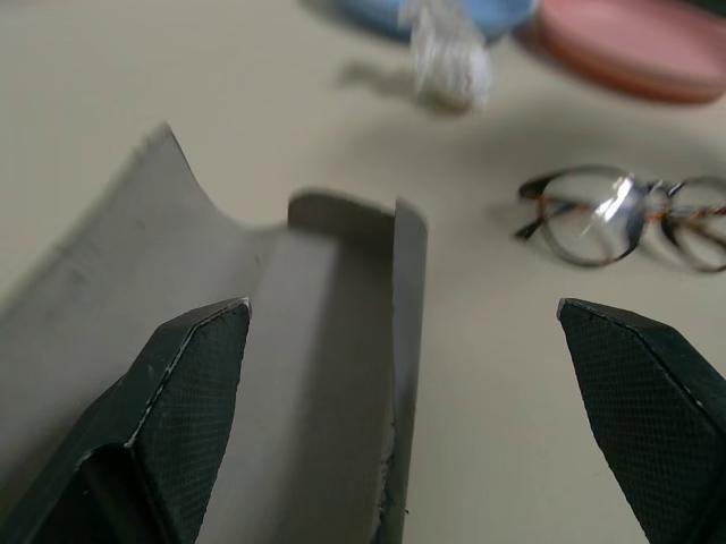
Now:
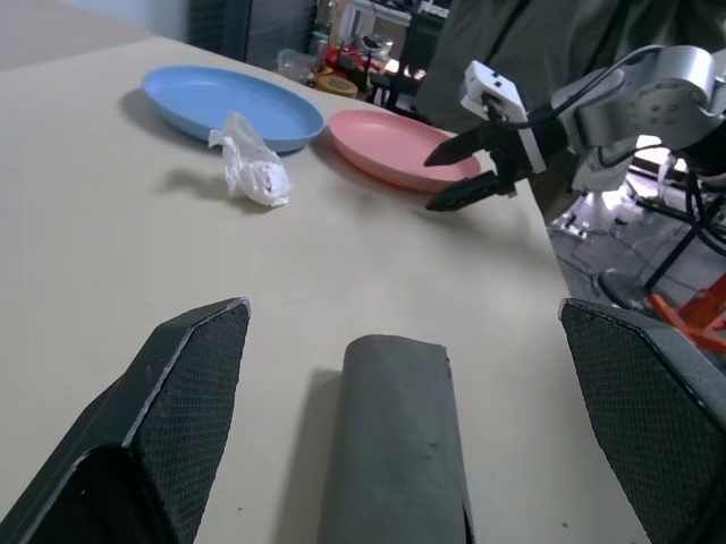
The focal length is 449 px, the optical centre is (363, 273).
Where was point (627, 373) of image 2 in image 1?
on the gripper
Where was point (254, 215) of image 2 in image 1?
[443, 119]
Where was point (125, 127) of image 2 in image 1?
[300, 14]
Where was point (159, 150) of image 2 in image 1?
[335, 38]
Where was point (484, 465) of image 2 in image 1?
out of view
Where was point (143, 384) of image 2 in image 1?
on the gripper
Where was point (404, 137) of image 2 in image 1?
[633, 25]
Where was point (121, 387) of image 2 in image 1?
on the gripper
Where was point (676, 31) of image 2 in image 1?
out of view
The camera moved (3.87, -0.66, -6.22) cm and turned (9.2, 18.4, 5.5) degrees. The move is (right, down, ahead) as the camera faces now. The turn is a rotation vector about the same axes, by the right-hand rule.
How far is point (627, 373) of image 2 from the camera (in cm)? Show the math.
Match in image 1: it moves with the camera, so can't triangulate
Estimated depth ≈ 7.7 cm
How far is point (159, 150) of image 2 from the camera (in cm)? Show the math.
Match in image 1: (335, 38)
Lens distortion: small
Without the rotation = (335, 38) rotated by (-9.2, -18.4, -5.5) degrees = (169, 120)
Disparity in y = 120 − 150 = -30 px
Pixels from centre = 120 − 273 = -153 px
Depth = (focal length × move down − pixels from centre × move ahead) / disparity = (449 × (-0.66) − (-153) × (-6.22)) / (-30) = (-296.34 − 951.66) / (-30) = -1248 / (-30) = 41.6 cm
